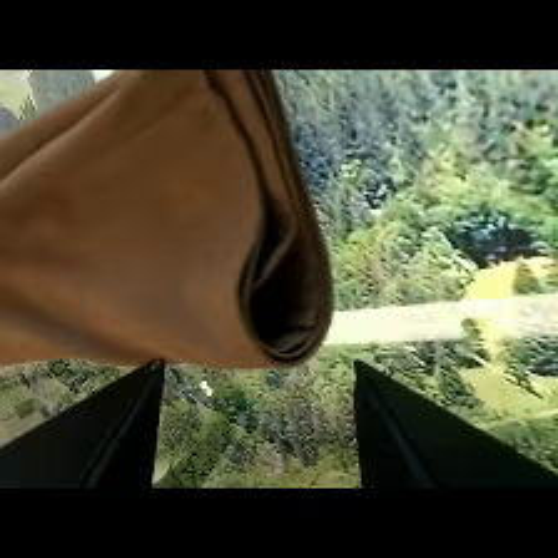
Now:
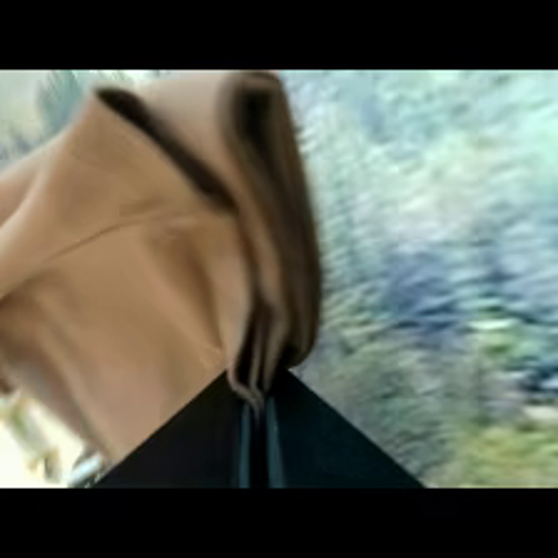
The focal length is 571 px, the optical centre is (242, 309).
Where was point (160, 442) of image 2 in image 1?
on the gripper
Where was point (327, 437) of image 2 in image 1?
on the gripper
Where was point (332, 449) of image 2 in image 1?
on the gripper
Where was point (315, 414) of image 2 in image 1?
on the gripper
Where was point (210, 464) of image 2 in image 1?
on the gripper
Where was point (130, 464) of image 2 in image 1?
on the gripper
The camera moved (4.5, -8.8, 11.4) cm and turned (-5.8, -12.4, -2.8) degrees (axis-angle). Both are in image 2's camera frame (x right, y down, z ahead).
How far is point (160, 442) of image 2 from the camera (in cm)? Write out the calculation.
In image 1: it moves with the camera, so can't triangulate
Depth by eye ≈ 11.2 cm
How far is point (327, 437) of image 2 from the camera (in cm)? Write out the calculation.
In image 1: it moves with the camera, so can't triangulate
Depth by eye ≈ 11.6 cm
